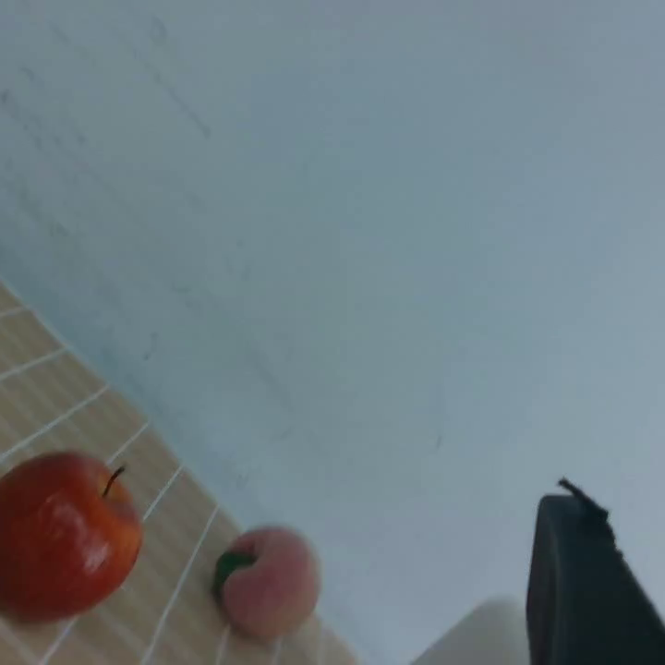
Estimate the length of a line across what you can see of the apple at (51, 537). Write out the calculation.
Actual span ≈ 7.7 cm
Opposite edges: (28, 460), (75, 613)
Span in pixels = √((75 - 28)² + (613 - 460)²) = 160 px
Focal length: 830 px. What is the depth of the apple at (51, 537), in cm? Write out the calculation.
Distance from the camera = focal length × actual span / span in pixels = 830 × 7.7 / 160 = 39.9 cm
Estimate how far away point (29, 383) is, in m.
0.608
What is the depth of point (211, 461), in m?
0.791
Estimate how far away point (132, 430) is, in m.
0.704
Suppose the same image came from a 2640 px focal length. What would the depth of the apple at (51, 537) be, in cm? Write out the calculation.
Distance from the camera = focal length × actual span / span in pixels = 2640 × 7.7 / 160 = 127.0 cm
